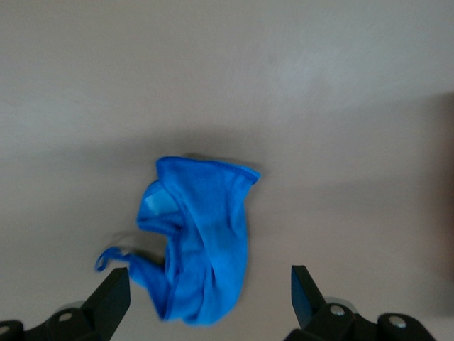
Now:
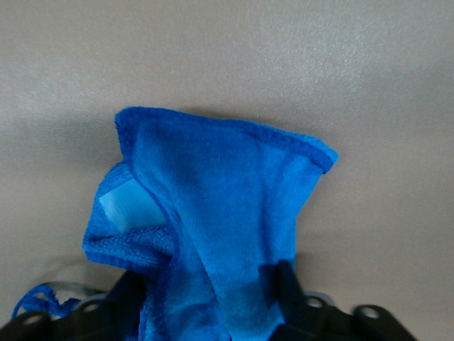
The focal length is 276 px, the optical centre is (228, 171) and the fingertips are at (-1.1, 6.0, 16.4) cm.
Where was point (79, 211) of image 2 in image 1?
[131, 207]
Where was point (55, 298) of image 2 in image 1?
[120, 252]
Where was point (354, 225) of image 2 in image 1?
[274, 207]
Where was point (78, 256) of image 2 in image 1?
[130, 231]
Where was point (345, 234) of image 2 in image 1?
[270, 212]
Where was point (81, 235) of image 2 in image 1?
[133, 219]
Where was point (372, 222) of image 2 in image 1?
[283, 206]
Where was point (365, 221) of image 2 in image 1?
[279, 205]
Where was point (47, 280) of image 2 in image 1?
[114, 245]
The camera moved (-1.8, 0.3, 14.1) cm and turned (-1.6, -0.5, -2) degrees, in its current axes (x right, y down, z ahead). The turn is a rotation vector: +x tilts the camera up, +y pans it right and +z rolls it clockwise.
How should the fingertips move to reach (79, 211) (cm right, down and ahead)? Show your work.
In image 1: (131, 207)
Lens distortion: small
With the camera's turn undone = (131, 207) rotated by (1.6, 0.5, 2) degrees = (133, 196)
Parallax in x = 133 − 79 = 54 px
Pixels from centre = 133 − 228 = -95 px
Depth = (focal length × move right − pixels from centre × move ahead) ÷ parallax = (276 × (-1.8) − (-95) × 14.1) ÷ 54 = (-496.8 − (-1339.5)) ÷ 54 = 842.7 ÷ 54 = 15.6 cm
Right of the camera = (x − centre x) × depth ÷ focal length = (79 − 228) × 15.6 ÷ 276 = -8.4 cm
Down from the camera = (y − centre y) × depth ÷ focal length = (211 − 171) × 15.6 ÷ 276 = 2.3 cm
From the fingertips = (right, down, depth) − fingertips = (-8.4, 2.3, 15.6) − (-1.1, 6.0, 16.4) = (-7.3, -3.7, -0.8) cm
If I closed now, would that point be between the fingertips? no
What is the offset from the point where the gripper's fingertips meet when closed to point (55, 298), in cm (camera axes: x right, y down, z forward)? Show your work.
In image 1: (120, 252)
Lens distortion: small
With the camera's turn undone = (120, 252) rotated by (1.6, 0.5, 2) degrees = (121, 240)
Parallax in x = 121 − 55 = 66 px
Pixels from centre = 121 − 228 = -107 px
Depth = (focal length × move right − pixels from centre × move ahead) ÷ parallax = (276 × (-1.8) − (-107) × 14.1) ÷ 66 = (-496.8 − (-1508.7)) ÷ 66 = 1011.9 ÷ 66 = 15.3 cm
Right of the camera = (x − centre x) × depth ÷ focal length = (55 − 228) × 15.3 ÷ 276 = -9.6 cm
Down from the camera = (y − centre y) × depth ÷ focal length = (298 − 171) × 15.3 ÷ 276 = 7.0 cm
From the fingertips = (right, down, depth) − fingertips = (-9.6, 7.0, 15.3) − (-1.1, 6.0, 16.4) = (-8.5, 1.0, -1.1) cm
If I closed now, would that point be between the fingertips? no
